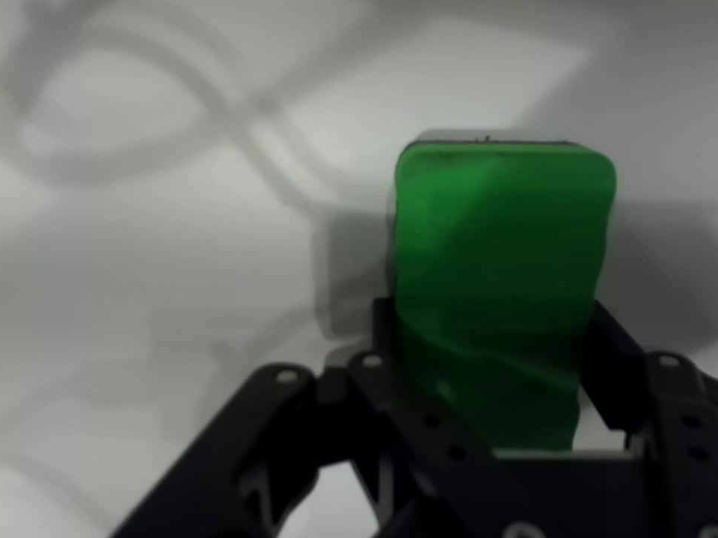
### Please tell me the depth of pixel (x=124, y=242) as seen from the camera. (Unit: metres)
0.162

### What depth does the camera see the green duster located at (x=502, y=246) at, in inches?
5.4

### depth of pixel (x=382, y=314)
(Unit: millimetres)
151

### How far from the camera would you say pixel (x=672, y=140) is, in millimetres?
146

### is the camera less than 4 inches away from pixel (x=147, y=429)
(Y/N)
N

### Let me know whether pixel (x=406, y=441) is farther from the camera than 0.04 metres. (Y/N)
Y

